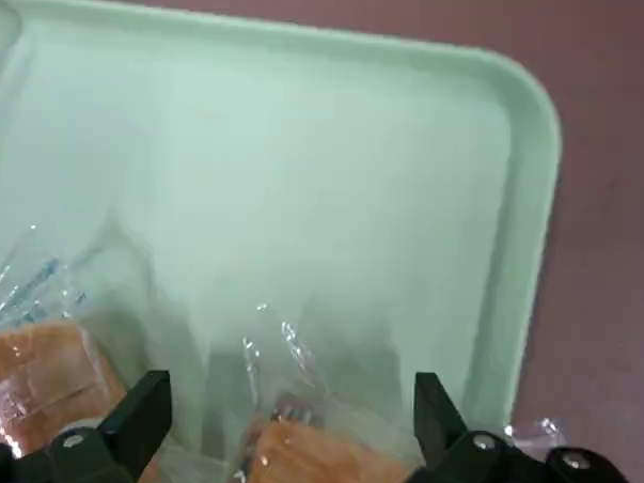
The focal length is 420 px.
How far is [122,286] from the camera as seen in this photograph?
0.17m

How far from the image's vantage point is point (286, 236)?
0.16 metres

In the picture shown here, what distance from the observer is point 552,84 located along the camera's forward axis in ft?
0.50

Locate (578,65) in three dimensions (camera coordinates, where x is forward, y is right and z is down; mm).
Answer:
(151, 93, -64)

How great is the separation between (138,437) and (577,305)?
0.15 metres

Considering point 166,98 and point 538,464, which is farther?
point 166,98

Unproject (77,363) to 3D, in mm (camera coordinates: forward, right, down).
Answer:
(144, -87, 43)

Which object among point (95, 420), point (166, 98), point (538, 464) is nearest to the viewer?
point (538, 464)

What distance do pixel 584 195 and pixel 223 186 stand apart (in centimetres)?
13.4

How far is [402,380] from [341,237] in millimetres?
58

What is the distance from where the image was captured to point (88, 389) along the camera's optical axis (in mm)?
142

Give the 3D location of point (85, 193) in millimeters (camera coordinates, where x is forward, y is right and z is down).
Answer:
(168, -97, -20)

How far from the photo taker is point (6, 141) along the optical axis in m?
0.17

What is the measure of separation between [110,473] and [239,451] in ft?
0.28

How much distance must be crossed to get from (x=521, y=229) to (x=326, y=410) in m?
0.10

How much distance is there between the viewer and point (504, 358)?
146mm

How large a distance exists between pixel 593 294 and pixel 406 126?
0.299ft

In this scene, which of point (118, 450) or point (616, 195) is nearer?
point (118, 450)

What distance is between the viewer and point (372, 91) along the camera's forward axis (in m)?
0.16

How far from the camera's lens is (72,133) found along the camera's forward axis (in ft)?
0.56

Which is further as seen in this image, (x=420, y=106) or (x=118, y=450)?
(x=420, y=106)

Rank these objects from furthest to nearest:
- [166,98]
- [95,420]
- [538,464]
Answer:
1. [166,98]
2. [95,420]
3. [538,464]

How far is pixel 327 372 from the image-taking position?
157 mm
